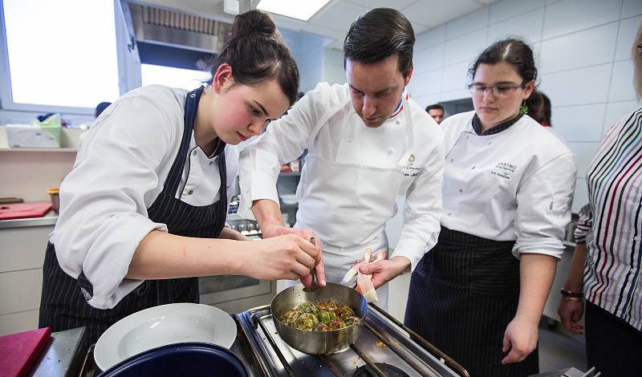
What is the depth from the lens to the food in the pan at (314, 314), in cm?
75.8
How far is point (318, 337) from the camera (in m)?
0.638
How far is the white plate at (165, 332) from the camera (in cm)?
71.6
